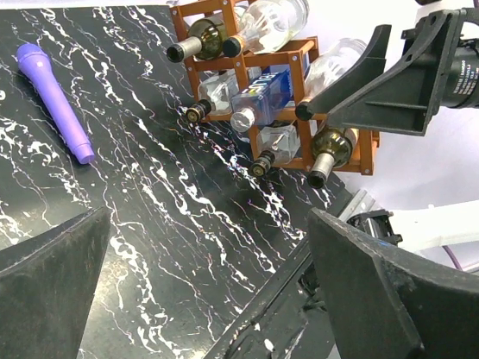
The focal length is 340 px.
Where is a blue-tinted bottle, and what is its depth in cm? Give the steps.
Pixel: (257, 104)
Edge pixels: (249, 85), (276, 117)
Apparent size = √((276 - 249)² + (117 - 85)²) = 42 px
True size ≈ 7.1 cm
Depth = focal length · true size / apparent size = 340 · 7.1 / 42 = 57.5 cm
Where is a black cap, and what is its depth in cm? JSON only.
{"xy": [232, 48], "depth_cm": 49.9}
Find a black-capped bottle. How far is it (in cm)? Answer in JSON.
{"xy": [334, 143], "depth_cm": 57.7}
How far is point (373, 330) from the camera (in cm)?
9.0
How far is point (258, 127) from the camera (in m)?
0.672
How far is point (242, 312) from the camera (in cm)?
50.6
